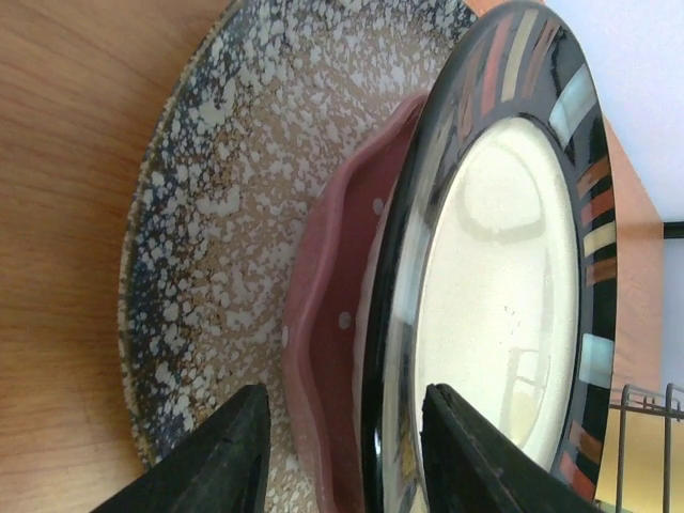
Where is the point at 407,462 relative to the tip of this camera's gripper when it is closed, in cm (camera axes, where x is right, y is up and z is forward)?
(1.3, -0.9, -0.6)

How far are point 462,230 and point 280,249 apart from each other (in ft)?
0.195

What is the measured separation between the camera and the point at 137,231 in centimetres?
9.2

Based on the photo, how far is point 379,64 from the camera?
173 mm

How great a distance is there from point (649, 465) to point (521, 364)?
0.234 metres

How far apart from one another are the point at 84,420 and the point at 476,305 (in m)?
0.122

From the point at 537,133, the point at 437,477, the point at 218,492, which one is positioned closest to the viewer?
the point at 218,492

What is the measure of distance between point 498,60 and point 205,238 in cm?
9.7

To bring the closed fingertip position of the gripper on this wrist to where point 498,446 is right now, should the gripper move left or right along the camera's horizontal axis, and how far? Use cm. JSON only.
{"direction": "right", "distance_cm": 2.4}

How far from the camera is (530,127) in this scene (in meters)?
0.163

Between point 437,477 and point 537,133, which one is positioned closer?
point 437,477

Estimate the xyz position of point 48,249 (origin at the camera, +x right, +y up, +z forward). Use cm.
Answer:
(-6.8, 0.2, 9.7)

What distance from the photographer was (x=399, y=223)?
0.077 meters

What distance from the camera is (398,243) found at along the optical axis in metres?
0.077

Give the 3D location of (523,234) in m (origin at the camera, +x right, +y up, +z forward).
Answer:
(0.076, 0.010, 0.173)

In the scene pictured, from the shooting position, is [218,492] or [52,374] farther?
[52,374]

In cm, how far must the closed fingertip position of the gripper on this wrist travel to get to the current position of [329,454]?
3.7

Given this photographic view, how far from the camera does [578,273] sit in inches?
8.60

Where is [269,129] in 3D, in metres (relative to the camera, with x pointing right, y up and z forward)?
(-0.022, 0.040, 0.132)

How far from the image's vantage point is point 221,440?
67 millimetres

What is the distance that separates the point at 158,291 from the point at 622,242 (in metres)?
0.628

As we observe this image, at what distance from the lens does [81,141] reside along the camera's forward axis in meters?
0.102

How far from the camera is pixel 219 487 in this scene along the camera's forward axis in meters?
0.062

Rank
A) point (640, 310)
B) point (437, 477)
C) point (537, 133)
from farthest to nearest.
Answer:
point (640, 310)
point (537, 133)
point (437, 477)

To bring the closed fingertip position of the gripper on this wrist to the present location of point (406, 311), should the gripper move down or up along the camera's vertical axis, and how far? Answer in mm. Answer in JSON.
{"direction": "up", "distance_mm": 24}

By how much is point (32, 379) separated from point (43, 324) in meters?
0.013
